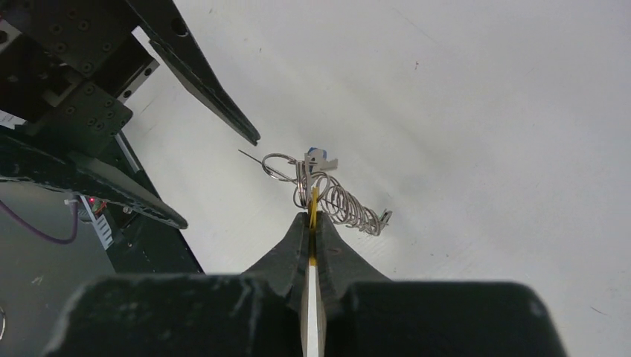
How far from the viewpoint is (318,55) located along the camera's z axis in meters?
0.463

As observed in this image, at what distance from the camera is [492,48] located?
1.280ft

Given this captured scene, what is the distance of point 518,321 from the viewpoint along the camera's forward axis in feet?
0.099

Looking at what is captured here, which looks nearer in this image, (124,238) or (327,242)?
(327,242)

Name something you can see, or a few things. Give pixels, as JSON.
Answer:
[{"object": "yellow key", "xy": [313, 201]}]

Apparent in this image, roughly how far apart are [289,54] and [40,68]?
14.14 inches

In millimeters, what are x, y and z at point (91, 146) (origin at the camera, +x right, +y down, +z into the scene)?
(-145, -22, 206)

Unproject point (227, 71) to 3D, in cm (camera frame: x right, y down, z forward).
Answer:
(-14.1, -17.4, 50.9)

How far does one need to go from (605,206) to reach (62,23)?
0.465m

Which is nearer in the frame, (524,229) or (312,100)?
(524,229)

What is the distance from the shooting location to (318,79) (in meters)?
0.457

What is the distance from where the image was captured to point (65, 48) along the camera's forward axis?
5.91 inches

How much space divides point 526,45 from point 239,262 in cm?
45.6

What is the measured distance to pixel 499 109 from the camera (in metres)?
0.376

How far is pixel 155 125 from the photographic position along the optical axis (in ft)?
1.761

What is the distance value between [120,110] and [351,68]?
315 millimetres

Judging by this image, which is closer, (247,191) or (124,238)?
(247,191)

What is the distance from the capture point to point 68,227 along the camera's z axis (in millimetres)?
564
